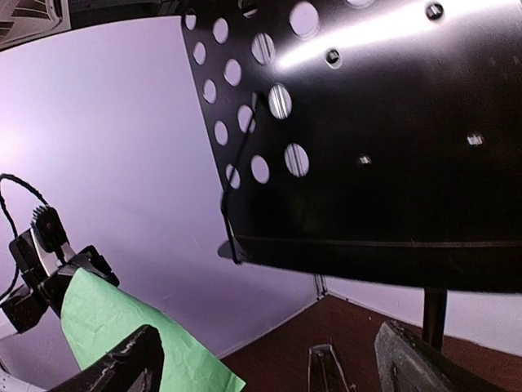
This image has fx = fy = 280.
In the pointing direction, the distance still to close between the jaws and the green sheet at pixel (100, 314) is 97 millimeters.
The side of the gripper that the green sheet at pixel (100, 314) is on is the left.
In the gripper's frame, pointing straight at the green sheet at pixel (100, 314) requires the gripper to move down.
